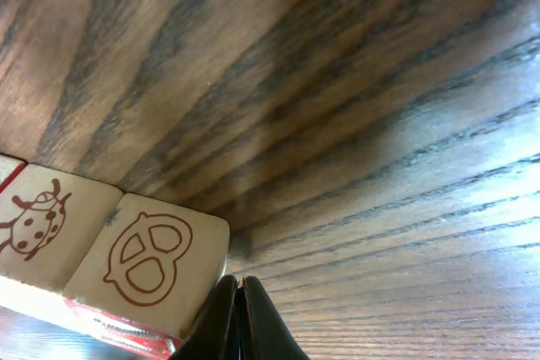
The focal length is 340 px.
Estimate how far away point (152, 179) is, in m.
0.085
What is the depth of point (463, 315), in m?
0.090
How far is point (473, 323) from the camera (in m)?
0.092
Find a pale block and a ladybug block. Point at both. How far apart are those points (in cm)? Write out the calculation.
Pale block: at (151, 270), depth ≈ 8.0 cm
Ladybug block: at (36, 226), depth ≈ 8.4 cm
Offset in the image plane ≈ 3.1 cm
Depth offset = 8.4 − 8.0 = 0.4 cm
Distance = √(offset in the image plane² + depth offset²) = √(3.1² + 0.4²) = 3.1 cm
